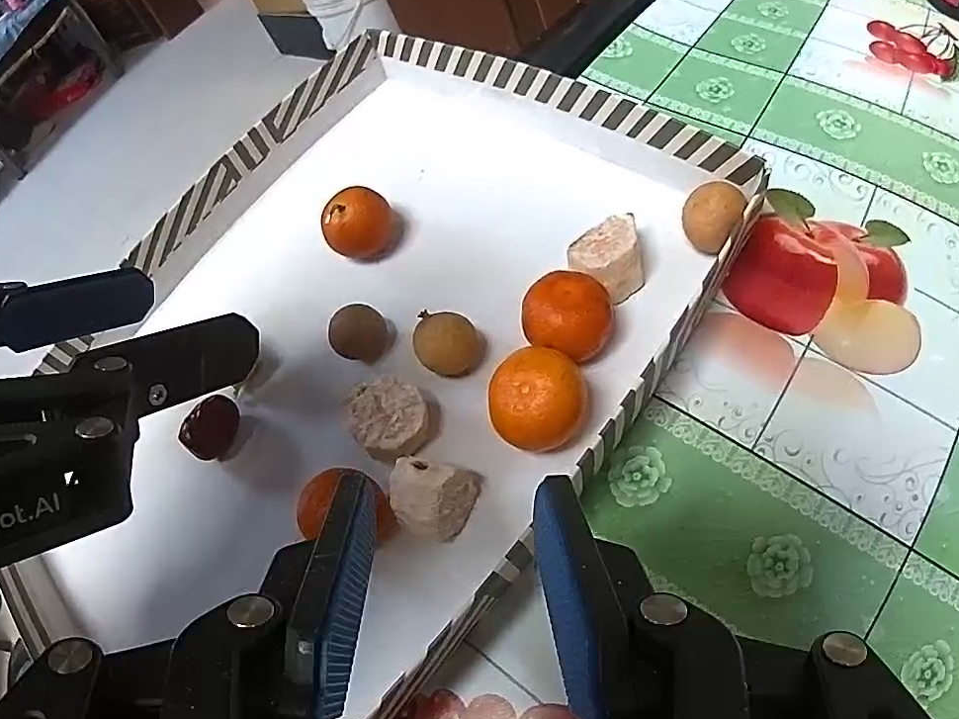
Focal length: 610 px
(1) What would you say the width of the orange @ (535, 390) is?
Solution: 3.2 centimeters
(2) Determine whether the tan round fruit @ (447, 340) is narrower than 4 centimeters.
Solution: yes
(3) Estimate, in the real 3D scene, the distance from the orange @ (535, 390) to the tan round fruit @ (447, 340).
Solution: 4.2 centimeters
